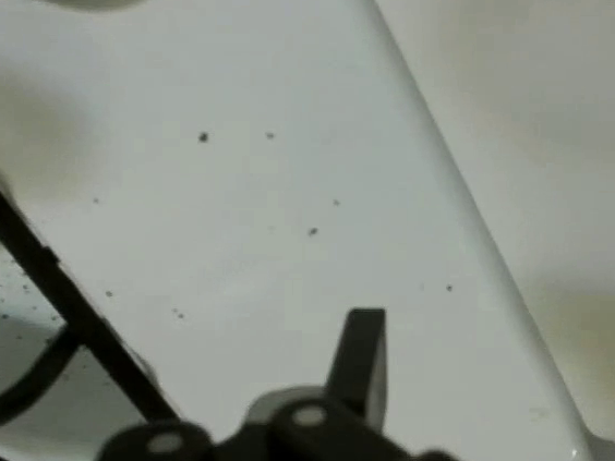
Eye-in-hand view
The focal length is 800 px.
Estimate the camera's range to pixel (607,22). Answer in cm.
approximately 16.4 cm
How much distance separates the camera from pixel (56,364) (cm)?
approximately 20.6 cm
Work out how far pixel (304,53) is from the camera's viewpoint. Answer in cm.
approximately 17.9 cm
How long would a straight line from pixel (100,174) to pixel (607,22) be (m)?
approximately 0.120 m
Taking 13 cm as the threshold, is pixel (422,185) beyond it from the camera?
yep
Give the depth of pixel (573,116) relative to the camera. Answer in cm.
approximately 17.3 cm
